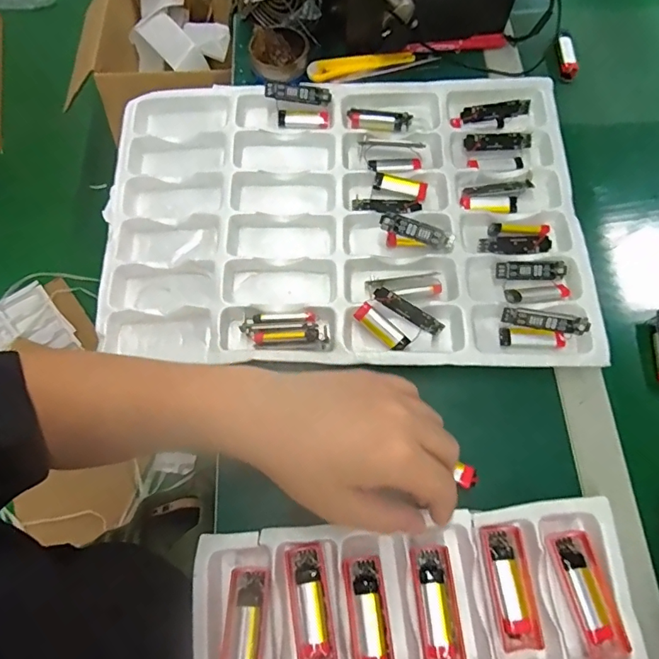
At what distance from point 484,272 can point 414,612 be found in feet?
0.964

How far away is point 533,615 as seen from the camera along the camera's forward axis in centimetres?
33.3

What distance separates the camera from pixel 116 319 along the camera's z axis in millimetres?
441

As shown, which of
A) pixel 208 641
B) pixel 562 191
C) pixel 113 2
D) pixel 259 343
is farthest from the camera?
pixel 113 2

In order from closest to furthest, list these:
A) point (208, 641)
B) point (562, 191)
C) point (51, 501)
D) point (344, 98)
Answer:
point (208, 641) < point (562, 191) < point (344, 98) < point (51, 501)

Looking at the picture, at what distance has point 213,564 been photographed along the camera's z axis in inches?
14.28

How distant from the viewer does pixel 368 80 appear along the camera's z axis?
0.532 meters

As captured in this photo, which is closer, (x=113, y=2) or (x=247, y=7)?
(x=247, y=7)

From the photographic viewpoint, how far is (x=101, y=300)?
437 mm

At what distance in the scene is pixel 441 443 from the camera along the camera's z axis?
290 millimetres

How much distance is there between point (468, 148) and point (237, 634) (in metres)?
0.486

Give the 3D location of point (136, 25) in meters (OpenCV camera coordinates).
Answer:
(-0.497, -0.782, 1.211)

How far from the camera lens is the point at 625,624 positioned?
0.334 m

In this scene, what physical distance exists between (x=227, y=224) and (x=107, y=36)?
1112mm

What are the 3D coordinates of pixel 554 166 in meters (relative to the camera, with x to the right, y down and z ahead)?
(0.227, -0.165, 0.475)

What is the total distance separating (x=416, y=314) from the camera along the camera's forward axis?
0.421 meters

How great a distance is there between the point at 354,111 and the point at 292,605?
46.6 centimetres

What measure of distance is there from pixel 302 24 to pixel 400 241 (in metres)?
0.303

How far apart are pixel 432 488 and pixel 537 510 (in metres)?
0.130

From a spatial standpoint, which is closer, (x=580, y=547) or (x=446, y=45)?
(x=580, y=547)

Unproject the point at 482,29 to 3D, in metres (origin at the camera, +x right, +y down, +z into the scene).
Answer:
(0.178, -0.350, 0.549)

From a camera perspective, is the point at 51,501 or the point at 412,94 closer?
the point at 412,94

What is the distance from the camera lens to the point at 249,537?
35.4 centimetres
